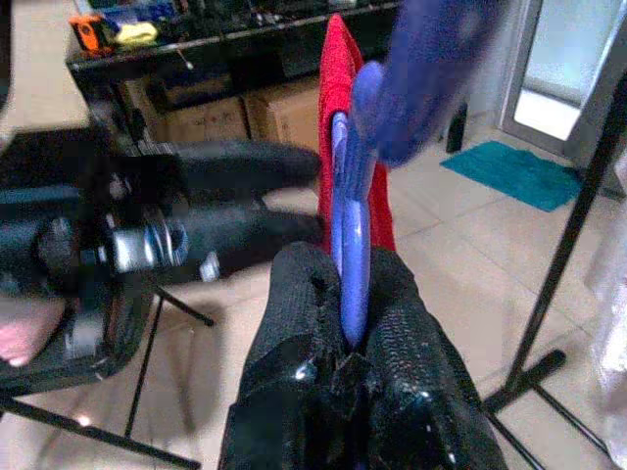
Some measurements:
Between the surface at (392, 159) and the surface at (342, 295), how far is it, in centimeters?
approx. 2.4 cm
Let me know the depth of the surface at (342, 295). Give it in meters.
approx. 0.069 m
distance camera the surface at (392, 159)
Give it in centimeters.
approx. 6.3 cm
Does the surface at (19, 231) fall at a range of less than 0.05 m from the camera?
no
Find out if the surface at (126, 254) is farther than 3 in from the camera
yes
